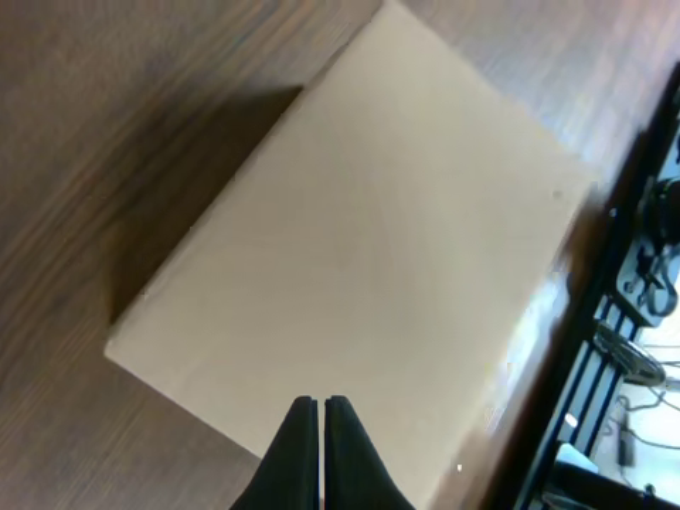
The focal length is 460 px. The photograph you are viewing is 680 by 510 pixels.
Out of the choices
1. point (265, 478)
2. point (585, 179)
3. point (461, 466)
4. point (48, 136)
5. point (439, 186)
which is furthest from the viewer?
point (461, 466)

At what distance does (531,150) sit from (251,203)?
0.156 metres

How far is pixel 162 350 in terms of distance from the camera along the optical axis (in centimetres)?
16.1

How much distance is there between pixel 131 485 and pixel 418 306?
182 millimetres

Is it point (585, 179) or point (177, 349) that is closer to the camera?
point (177, 349)

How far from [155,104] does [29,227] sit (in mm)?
96

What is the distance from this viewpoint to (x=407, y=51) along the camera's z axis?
21.5cm

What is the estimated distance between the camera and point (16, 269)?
227 millimetres

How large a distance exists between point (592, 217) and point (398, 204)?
0.958 feet

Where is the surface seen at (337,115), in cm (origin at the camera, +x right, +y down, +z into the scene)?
(-0.1, -6.0, 19.7)

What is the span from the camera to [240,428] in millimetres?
170

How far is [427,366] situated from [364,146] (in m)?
0.101

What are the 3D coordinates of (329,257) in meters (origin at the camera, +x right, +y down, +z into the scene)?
(-0.004, 0.001, 0.190)

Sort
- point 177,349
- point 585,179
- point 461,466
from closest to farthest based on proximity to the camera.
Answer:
point 177,349 → point 585,179 → point 461,466

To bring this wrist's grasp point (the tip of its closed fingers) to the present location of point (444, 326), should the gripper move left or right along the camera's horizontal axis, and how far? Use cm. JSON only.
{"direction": "right", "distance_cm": 5.1}

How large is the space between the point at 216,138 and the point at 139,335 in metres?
0.154

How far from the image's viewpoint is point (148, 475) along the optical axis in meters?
0.246

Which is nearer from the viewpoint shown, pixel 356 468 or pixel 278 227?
pixel 356 468

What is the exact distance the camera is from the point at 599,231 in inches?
16.54

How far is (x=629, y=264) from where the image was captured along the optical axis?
0.391m

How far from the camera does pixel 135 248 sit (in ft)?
0.826

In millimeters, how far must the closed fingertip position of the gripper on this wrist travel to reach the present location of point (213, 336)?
85

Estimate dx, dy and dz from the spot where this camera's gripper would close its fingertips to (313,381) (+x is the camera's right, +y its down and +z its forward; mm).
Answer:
(-7, 17, 89)

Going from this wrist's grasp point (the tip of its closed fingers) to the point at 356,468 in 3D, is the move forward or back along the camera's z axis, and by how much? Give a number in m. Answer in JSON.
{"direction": "back", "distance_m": 0.031}

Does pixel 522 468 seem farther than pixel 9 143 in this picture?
Yes

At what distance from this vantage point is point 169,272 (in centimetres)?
16.5

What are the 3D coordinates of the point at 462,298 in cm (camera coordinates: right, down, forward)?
(5.7, 2.0, 21.7)
